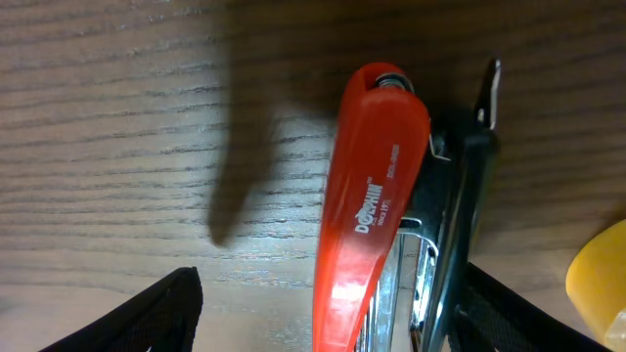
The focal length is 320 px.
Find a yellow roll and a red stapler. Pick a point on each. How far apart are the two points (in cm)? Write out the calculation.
Yellow roll: at (602, 284), depth ≈ 8.3 cm
Red stapler: at (370, 197), depth ≈ 6.2 cm
Difference across the image ≈ 7.0 cm
Depth difference = 8.3 - 6.2 = 2.1 cm
Total distance = √(difference across the image² + depth difference²) = √(7.0² + 2.1²) = 7.3 cm
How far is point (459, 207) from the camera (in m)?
0.063
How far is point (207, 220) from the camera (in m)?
0.102
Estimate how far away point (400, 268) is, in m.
0.098
